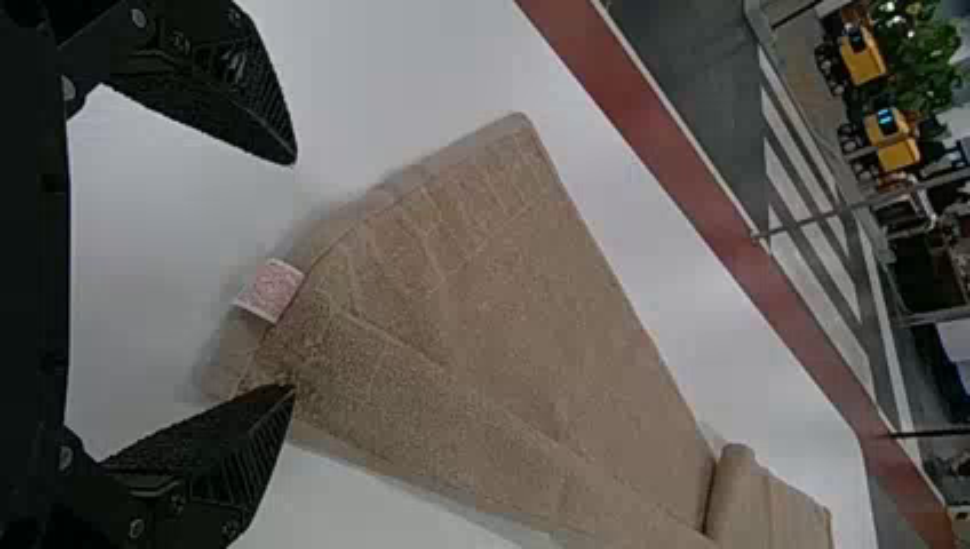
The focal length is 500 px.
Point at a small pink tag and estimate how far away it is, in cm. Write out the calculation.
Position in the image: (268, 296)
Opposite edges: (254, 314), (287, 264)
Span in the image = √((287 - 254)² + (314 - 264)²) = 60 px
Actual span ≈ 2.9 cm
Distance from the camera = focal length × actual span / span in the image = 500 × 2.9 / 60 = 24.2 cm
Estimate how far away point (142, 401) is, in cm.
19.5
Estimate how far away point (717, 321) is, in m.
0.589
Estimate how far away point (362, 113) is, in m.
0.312
